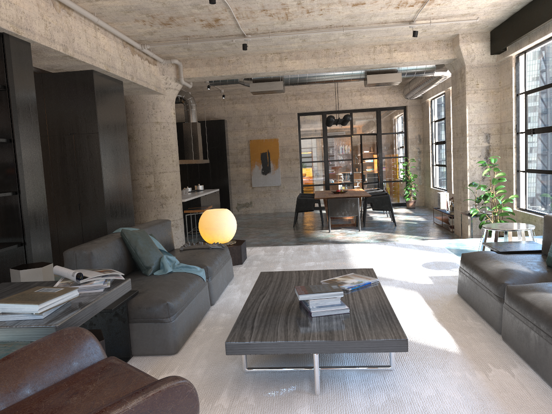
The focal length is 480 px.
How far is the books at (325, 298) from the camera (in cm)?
286.1
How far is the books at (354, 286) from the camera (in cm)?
337.6
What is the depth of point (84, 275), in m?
2.68
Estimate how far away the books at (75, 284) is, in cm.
265.4
